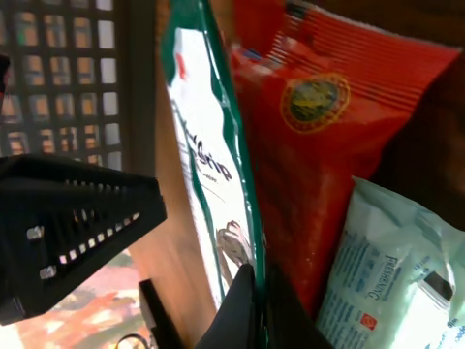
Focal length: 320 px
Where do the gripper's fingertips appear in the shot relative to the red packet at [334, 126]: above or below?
below
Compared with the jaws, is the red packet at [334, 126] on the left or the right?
right
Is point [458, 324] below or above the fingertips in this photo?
below
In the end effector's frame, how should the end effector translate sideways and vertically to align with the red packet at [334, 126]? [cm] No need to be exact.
right 3 cm / up 4 cm
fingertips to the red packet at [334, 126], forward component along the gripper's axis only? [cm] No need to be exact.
4 cm
